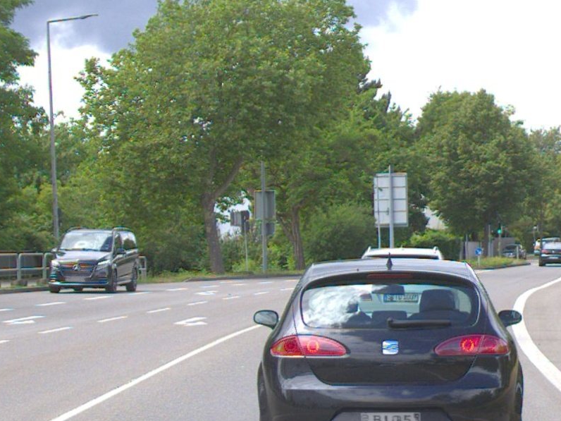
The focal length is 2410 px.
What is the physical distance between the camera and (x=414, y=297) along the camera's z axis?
56.4ft

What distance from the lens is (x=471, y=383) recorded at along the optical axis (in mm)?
14618

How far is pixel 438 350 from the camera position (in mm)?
14714

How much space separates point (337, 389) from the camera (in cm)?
1479

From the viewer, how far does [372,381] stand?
48.2 ft

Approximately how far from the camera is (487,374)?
14604 mm

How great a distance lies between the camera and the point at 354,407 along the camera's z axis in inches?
574

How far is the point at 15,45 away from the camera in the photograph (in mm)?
79636
